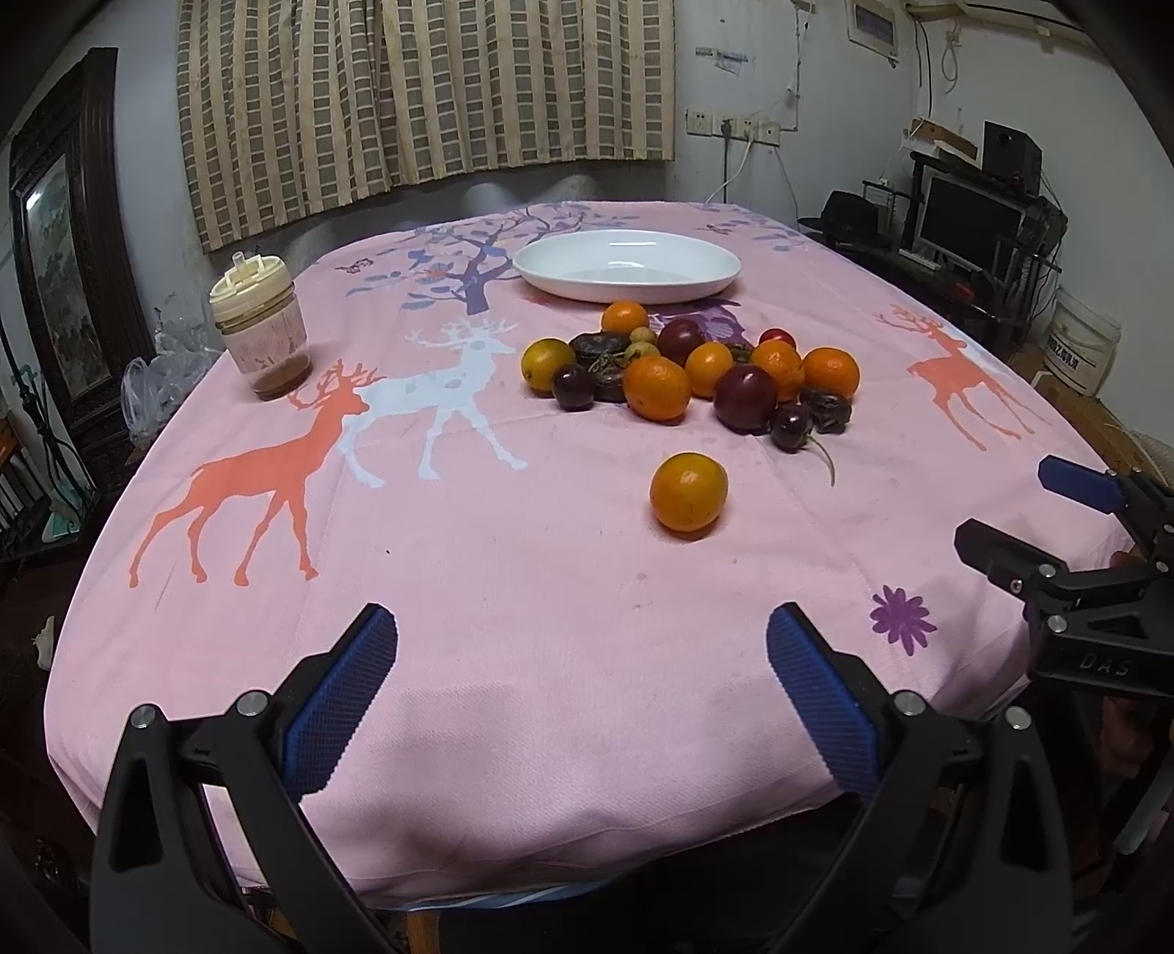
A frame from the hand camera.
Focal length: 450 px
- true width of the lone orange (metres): 0.036
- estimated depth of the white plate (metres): 0.508
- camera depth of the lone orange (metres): 0.195
